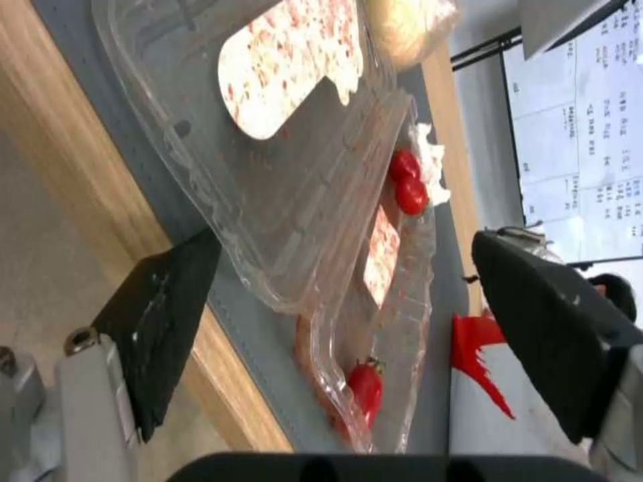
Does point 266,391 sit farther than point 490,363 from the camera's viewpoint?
No

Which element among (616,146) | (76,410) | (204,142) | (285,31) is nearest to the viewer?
(76,410)

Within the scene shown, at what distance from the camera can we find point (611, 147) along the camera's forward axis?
7.761ft

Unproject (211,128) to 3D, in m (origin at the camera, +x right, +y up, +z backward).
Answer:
(-0.043, 0.034, -0.130)

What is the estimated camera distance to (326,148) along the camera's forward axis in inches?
7.75

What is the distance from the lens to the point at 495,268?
10.9cm

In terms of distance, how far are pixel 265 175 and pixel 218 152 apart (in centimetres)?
2.6

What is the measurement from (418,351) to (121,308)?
7.19 inches

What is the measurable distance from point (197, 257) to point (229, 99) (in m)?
0.058

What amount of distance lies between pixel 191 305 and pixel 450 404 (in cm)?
36.4

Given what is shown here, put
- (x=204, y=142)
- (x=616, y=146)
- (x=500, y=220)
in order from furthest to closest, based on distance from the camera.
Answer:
(x=500, y=220) > (x=616, y=146) > (x=204, y=142)

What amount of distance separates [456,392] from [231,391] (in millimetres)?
333

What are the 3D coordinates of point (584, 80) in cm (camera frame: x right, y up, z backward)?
(183.6, 84.3, -224.6)

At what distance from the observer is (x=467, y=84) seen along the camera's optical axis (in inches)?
106.50

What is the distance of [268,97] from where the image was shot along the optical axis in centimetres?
15.3

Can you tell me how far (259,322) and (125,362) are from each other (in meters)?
0.075

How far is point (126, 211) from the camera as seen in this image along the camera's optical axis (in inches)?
4.22

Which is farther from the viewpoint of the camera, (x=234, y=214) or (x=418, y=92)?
(x=418, y=92)

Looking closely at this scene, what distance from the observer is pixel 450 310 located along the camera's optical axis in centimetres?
43.5

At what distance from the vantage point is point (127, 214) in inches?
4.23

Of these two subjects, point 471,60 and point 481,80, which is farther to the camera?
point 481,80

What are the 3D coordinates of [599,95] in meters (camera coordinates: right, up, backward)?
(1.947, 0.767, -2.250)

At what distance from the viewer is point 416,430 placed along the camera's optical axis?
29.1cm
